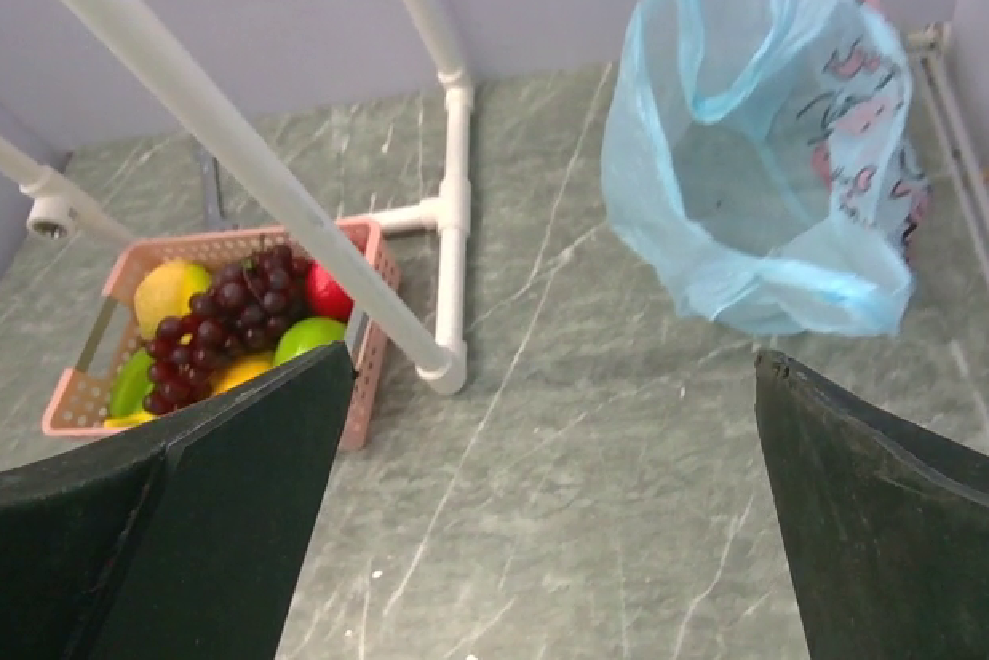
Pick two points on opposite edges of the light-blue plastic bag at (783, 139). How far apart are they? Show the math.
True span ~ 22.8 cm
Edges: (604, 139), (905, 139)
Apparent span = 905 - 604 = 301 px
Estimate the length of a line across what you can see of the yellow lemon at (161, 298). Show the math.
True span ~ 8.0 cm
Edges: (138, 322), (197, 263)
Apparent span = sqrt((197 - 138)**2 + (322 - 263)**2) = 83 px
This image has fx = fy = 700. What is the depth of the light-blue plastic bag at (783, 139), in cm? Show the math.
Depth = focal length * true span / apparent span = 700 * 22.8 / 301 = 53.0 cm
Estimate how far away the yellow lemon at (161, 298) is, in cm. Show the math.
Depth = focal length * true span / apparent span = 700 * 8.0 / 83 = 67.5 cm
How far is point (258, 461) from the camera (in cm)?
10.7
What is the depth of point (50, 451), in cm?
70.4
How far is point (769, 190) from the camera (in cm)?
58.3
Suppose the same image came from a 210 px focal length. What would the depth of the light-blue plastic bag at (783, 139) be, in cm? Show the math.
Depth = focal length * true span / apparent span = 210 * 22.8 / 301 = 15.9 cm
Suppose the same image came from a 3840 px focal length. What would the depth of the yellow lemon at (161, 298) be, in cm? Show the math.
Depth = focal length * true span / apparent span = 3840 * 8.0 / 83 = 370.1 cm
